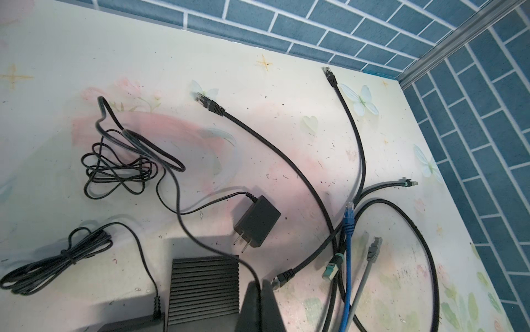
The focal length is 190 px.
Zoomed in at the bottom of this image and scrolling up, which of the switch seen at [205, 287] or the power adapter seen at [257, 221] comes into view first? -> the switch
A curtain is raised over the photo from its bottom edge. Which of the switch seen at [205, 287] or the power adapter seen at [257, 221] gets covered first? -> the switch
